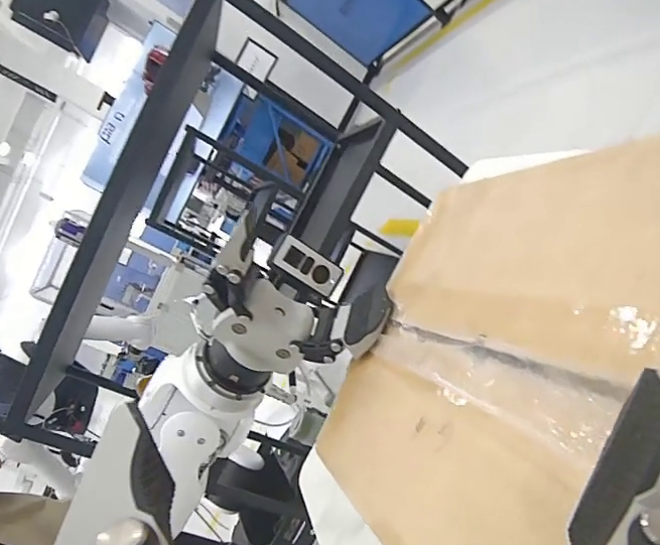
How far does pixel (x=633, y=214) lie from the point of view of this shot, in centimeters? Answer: 20.5
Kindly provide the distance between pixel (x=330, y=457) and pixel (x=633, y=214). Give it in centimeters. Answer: 26.9
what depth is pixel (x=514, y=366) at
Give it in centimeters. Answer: 22.8
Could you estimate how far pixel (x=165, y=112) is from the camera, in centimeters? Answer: 85.0
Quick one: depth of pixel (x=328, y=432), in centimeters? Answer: 38.4
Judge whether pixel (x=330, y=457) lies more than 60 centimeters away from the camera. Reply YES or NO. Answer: NO
